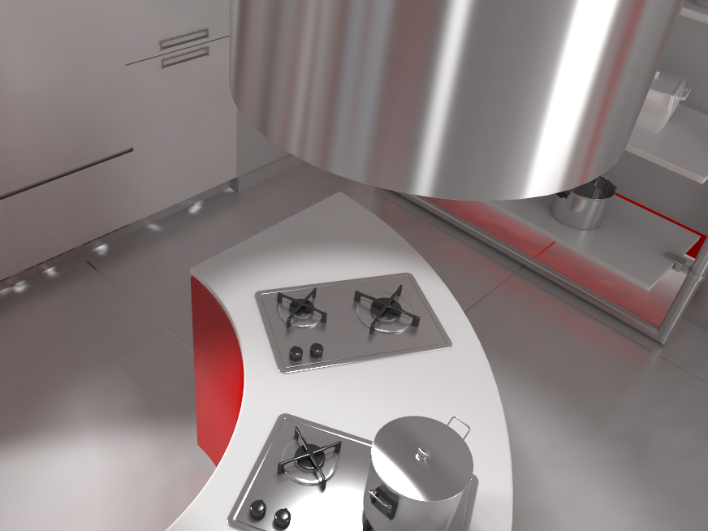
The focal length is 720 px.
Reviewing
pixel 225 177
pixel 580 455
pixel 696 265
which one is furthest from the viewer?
pixel 225 177

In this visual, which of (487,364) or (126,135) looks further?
(126,135)

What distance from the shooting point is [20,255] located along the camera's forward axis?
9.76ft

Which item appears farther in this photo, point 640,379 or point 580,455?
point 640,379

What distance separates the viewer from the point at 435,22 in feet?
2.63

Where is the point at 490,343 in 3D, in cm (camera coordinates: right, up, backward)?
(59, -34, -314)

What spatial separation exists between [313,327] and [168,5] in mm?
1772

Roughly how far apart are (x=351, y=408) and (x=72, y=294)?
189 centimetres

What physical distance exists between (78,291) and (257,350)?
1666mm

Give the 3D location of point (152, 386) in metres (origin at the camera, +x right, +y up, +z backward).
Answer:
(-0.78, -0.46, -2.74)

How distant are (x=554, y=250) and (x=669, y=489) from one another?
4.65 feet

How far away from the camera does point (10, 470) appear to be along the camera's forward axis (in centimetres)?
239

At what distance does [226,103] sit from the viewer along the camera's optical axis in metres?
3.45

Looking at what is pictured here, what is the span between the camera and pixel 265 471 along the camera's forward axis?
4.85 ft

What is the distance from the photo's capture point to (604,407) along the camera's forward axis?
293 cm

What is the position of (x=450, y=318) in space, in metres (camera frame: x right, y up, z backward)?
(0.26, -0.14, -1.92)

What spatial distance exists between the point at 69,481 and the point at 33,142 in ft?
4.25

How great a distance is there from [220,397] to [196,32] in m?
1.73

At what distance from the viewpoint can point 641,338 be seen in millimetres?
3282

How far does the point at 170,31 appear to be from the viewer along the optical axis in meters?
3.00

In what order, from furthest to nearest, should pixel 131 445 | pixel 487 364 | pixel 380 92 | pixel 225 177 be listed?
pixel 225 177, pixel 131 445, pixel 487 364, pixel 380 92

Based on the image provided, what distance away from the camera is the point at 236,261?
2.00m

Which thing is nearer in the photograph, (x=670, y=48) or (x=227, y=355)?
(x=227, y=355)
